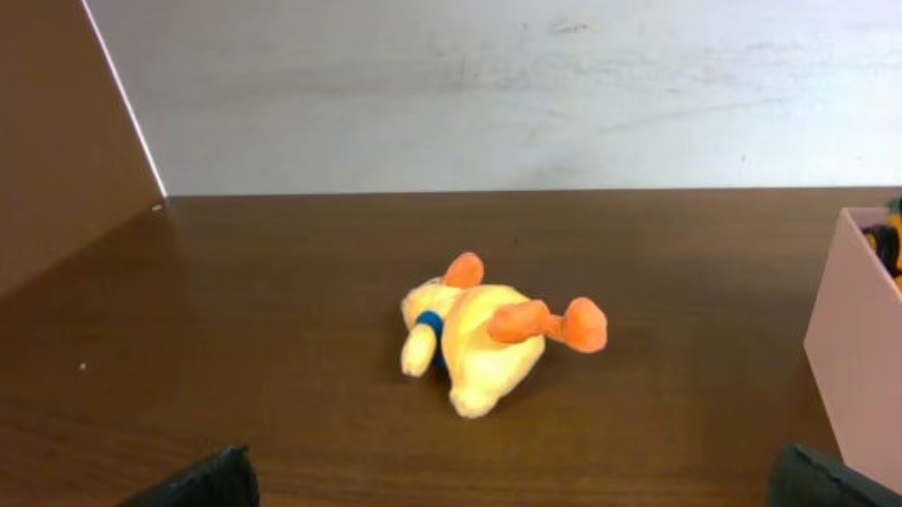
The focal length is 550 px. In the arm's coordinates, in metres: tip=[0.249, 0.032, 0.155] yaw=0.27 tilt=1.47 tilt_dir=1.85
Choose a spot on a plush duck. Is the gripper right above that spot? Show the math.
Plush duck: at (477, 325)
Spot straight below the gripper: below the image
Gap right in the image ≈ -0.029 m
Gap up in the image ≈ 0.195 m
Image right, in the arm's axes = (cos(yaw), sin(yaw)) = (cos(0.27), sin(0.27)) = (0.964, 0.267)
Image up, in the arm's axes = (-sin(yaw), cos(yaw)) = (-0.267, 0.964)
Move = gap right * image right + gap up * image up = -0.029 * (0.964, 0.267) + 0.195 * (-0.267, 0.964) = (-0.080, 0.180) m
Target = tip + move = (0.249, 0.032) + (-0.080, 0.180) = (0.169, 0.212) m
Length of the move = sqrt((-0.080)^2 + 0.180^2) = 0.197 m
Lined up (within 0.02 m)? 0.197 >= 0.02, so no
